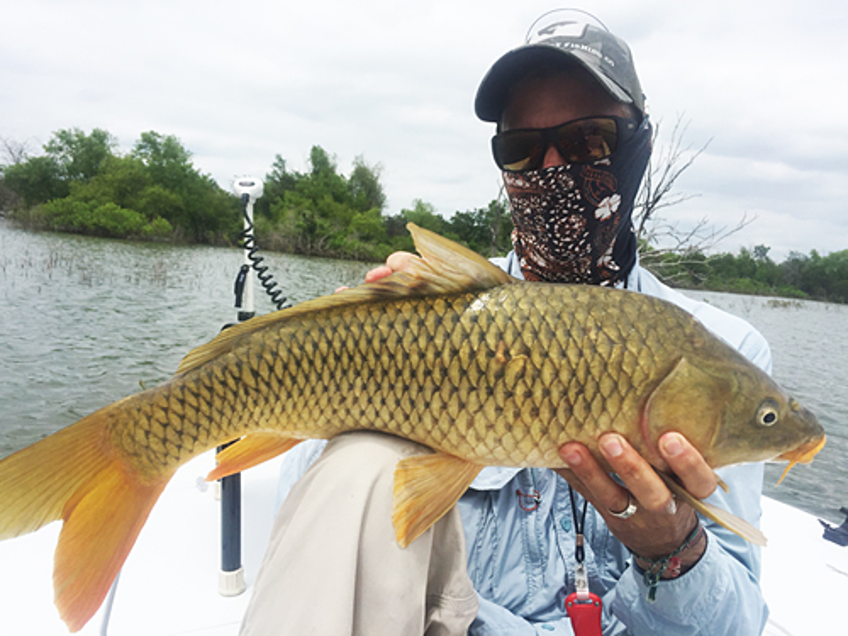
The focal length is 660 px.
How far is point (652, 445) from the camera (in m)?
0.510
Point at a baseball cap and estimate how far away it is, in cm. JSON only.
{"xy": [562, 51], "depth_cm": 69.0}
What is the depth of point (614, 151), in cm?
72.6
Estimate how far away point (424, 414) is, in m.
0.526
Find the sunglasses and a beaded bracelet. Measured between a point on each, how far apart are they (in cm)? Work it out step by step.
Sunglasses: pixel (563, 139), depth ~ 72.6 cm
Beaded bracelet: pixel (667, 563), depth ~ 57.0 cm
Difference in the image plane ~ 41.4 cm
Depth difference = 72.6 - 57.0 = 15.6 cm
Total distance = sqrt(difference in the image plane**2 + depth difference**2) = sqrt(41.4**2 + 15.6**2) = 44.2 cm
